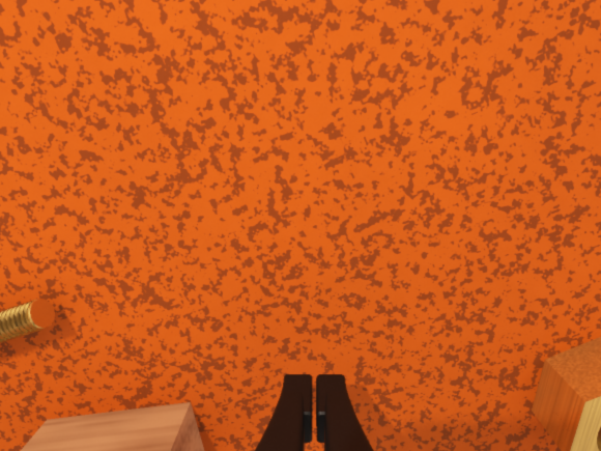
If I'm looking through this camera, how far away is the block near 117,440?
The depth is 5.0 inches.
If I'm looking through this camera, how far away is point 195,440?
The depth is 5.5 inches.
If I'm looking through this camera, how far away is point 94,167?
The depth is 4.5 inches.
